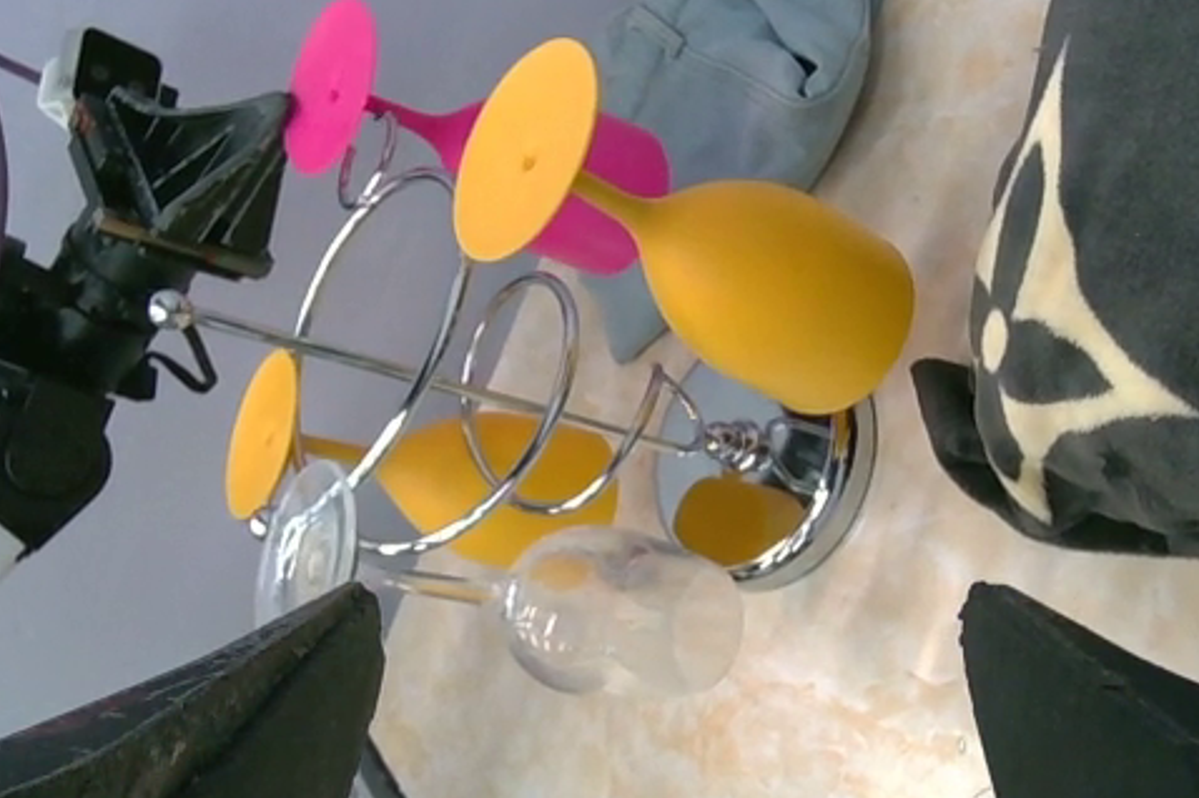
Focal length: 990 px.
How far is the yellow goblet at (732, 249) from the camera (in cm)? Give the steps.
True size ≈ 18.1 cm
Edge pixels: (474, 126), (907, 332)
Apparent size = √((907 - 474)² + (332 - 126)²) = 480 px
Depth = focal length · true size / apparent size = 990 · 18.1 / 480 = 37.3 cm
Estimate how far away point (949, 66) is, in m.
0.508
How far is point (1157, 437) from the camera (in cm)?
26.5
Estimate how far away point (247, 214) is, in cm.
45.4
